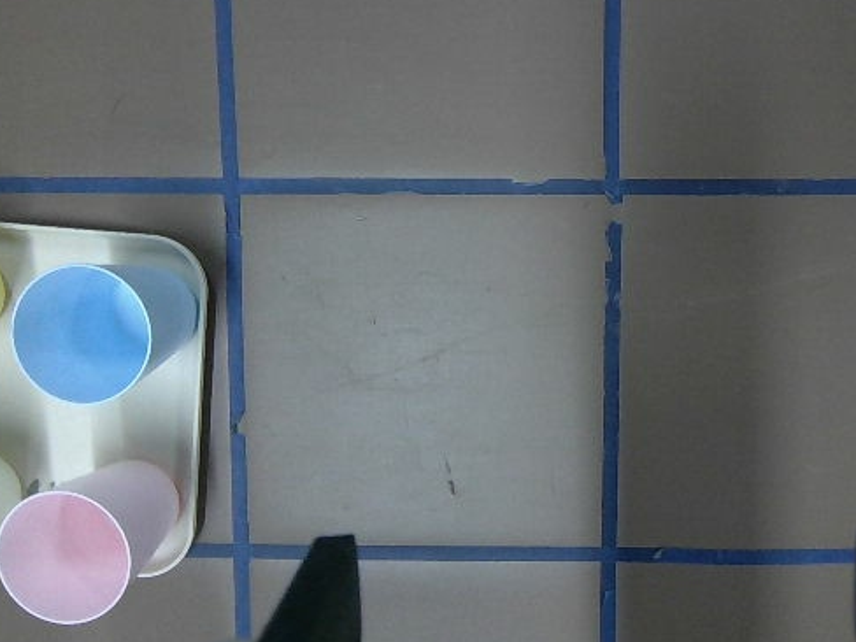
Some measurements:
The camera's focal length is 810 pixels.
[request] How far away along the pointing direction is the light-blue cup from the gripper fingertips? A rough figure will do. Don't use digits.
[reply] three hundred thirty-three millimetres
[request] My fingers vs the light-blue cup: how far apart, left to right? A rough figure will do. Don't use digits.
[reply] left: two hundred eighty-five millimetres
